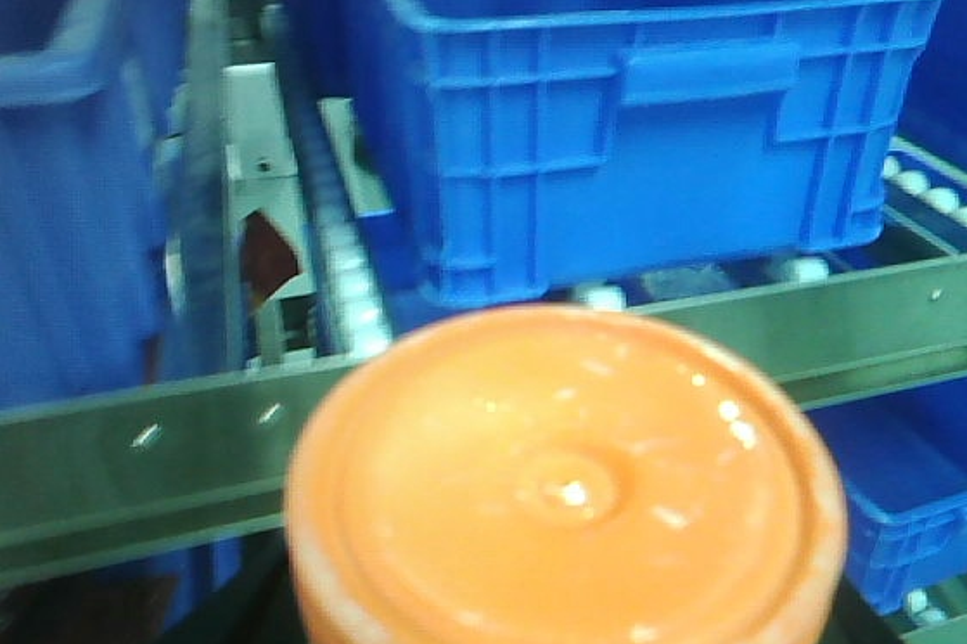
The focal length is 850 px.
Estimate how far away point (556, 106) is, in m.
0.48
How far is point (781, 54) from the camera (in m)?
0.50
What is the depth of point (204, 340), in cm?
47.8
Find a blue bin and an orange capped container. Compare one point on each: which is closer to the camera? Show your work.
Blue bin: pixel (639, 125), depth ≈ 50.6 cm
Orange capped container: pixel (568, 521), depth ≈ 8.0 cm
Compare the depths: 8.0 < 50.6
Closer to the camera: orange capped container
